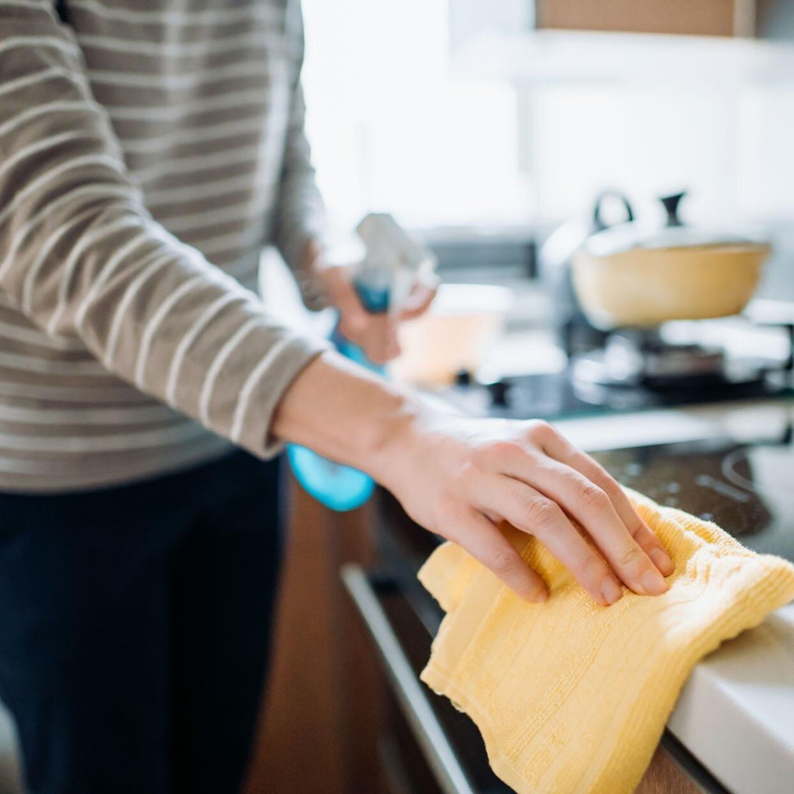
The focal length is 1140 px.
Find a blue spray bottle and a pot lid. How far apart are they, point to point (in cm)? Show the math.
Blue spray bottle: at (377, 298), depth ~ 118.1 cm
Pot lid: at (663, 236), depth ~ 124.7 cm
Offset in the image plane ~ 32.1 cm
Depth offset = 124.7 - 118.1 = 6.6 cm
Distance = sqrt(offset in the image plane**2 + depth offset**2) = sqrt(32.1**2 + 6.6**2) = 32.8 cm
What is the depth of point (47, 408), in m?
1.063
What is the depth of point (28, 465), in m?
1.063
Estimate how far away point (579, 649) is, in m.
0.735
